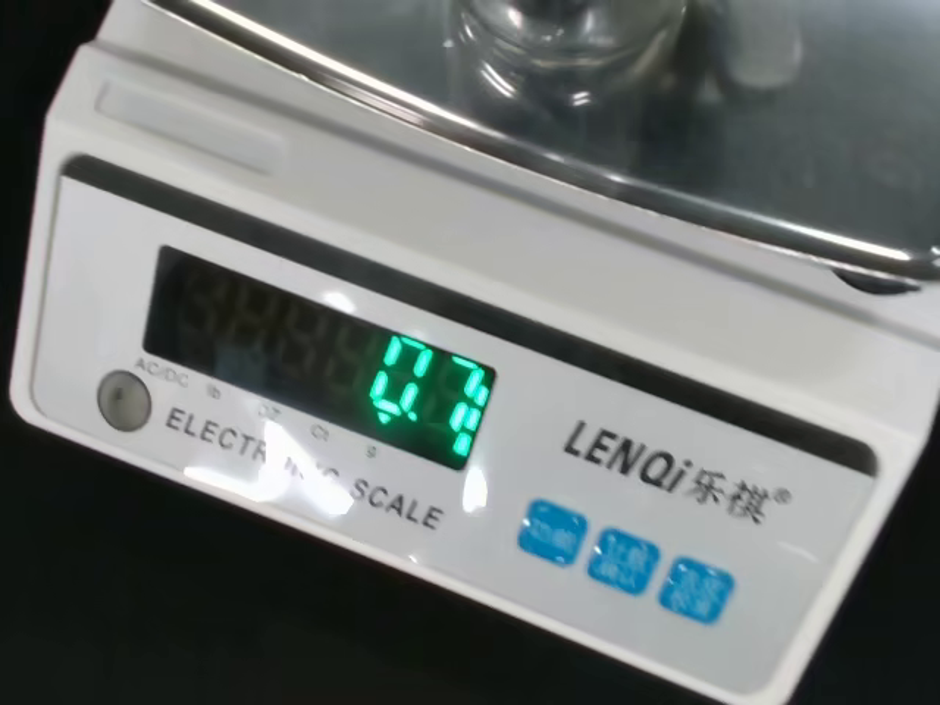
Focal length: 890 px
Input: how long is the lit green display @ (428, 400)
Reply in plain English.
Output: About 76 mm, I think.
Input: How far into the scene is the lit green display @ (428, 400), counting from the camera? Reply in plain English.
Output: Roughly 191 mm.
